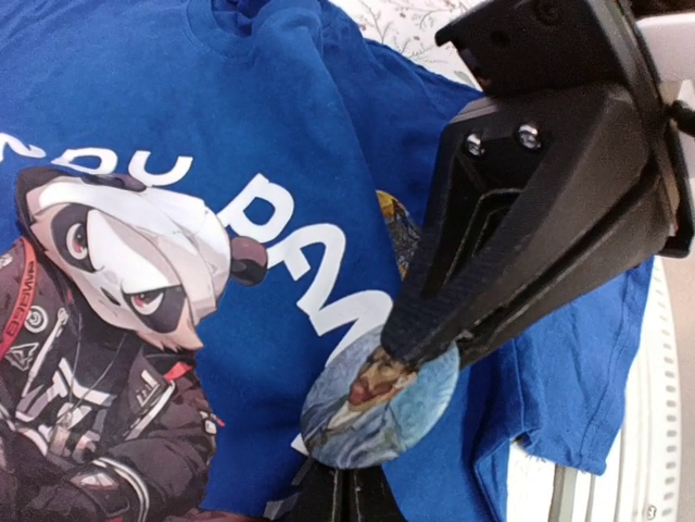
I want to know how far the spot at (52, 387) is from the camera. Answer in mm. 99mm
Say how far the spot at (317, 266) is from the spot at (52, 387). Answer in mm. 113mm
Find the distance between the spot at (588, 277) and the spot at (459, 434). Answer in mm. 89mm
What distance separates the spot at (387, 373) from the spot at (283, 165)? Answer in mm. 108mm
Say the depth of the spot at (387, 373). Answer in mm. 81mm
